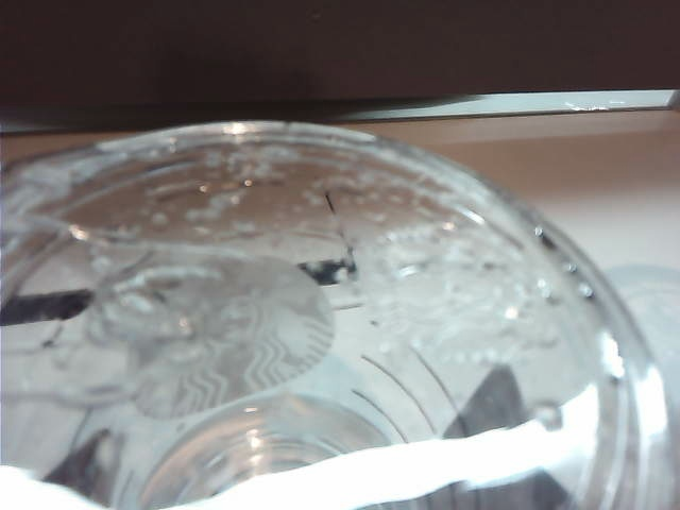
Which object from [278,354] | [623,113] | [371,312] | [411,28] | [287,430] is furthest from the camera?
[623,113]

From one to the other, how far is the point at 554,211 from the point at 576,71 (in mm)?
125

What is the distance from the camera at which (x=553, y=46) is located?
0.310 m

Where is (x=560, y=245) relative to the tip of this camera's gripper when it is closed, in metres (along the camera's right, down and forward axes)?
(0.117, -0.043, 0.152)

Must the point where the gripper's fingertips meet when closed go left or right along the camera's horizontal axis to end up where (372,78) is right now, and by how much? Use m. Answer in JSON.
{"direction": "right", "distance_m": 0.024}

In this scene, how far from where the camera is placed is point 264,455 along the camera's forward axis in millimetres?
173

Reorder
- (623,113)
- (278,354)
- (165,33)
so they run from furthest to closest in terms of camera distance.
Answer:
(623,113), (165,33), (278,354)

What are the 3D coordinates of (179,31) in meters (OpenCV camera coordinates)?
(-0.087, -0.115, 0.247)

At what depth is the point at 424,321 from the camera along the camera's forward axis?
21.7 centimetres

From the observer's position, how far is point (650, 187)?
0.301 metres

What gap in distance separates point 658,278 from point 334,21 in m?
0.212

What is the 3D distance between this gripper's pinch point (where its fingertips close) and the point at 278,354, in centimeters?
10.6

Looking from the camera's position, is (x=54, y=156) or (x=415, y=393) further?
(x=54, y=156)

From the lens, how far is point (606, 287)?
0.227 m

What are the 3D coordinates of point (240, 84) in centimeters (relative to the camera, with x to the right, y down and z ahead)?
(-6.2, -9.8, 27.7)

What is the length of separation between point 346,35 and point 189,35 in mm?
84

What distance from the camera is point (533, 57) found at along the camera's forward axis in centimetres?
31.3

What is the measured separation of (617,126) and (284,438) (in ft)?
1.085

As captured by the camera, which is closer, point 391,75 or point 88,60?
point 88,60

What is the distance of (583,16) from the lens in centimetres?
29.9

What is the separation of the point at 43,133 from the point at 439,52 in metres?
0.235

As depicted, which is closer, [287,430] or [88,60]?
[287,430]

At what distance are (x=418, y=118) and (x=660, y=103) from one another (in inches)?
8.33

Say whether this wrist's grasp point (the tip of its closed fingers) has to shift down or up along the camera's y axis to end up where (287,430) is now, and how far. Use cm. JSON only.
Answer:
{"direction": "down", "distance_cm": 2.7}

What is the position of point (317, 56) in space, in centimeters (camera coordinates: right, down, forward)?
(-1.8, -11.4, 27.6)

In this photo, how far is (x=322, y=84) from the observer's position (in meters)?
0.290

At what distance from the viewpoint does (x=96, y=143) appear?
27.2 cm
